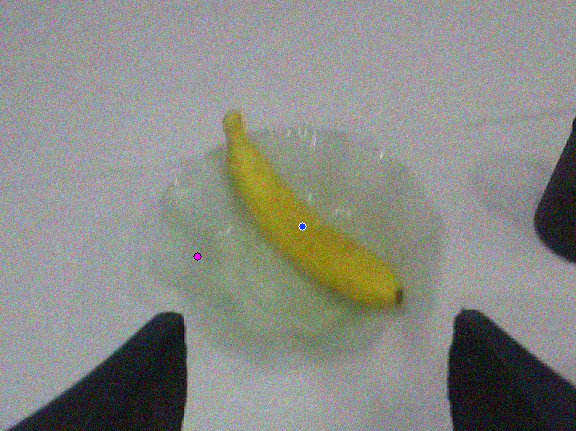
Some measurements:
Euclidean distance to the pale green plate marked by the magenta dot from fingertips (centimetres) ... 34.6
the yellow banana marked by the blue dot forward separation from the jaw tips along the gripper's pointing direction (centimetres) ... 32.1
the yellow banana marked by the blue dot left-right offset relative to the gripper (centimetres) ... left: 0.9
